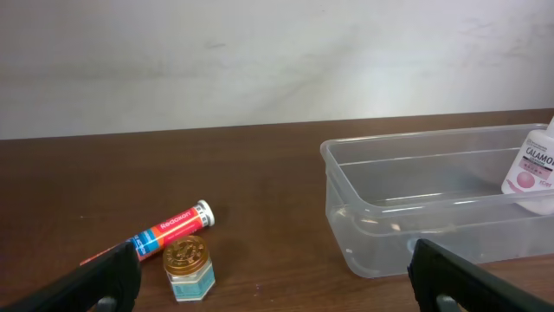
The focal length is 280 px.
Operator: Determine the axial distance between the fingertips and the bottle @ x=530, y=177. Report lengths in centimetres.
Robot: 22.4
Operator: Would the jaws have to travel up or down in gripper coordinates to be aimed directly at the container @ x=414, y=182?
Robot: down
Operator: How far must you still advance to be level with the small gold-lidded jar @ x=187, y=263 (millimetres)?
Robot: 107
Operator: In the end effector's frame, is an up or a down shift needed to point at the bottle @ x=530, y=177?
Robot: down
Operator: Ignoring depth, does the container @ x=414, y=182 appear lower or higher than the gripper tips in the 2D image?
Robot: Higher
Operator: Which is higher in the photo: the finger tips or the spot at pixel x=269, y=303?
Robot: The finger tips
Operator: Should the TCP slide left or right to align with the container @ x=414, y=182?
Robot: right
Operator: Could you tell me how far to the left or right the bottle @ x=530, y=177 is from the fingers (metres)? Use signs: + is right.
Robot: 0.308
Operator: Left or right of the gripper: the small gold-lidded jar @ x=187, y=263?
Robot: left
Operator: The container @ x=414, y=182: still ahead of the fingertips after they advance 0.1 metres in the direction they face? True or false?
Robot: True
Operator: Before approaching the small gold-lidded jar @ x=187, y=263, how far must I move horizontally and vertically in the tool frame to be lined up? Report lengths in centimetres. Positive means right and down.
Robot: -7.8, 11.7
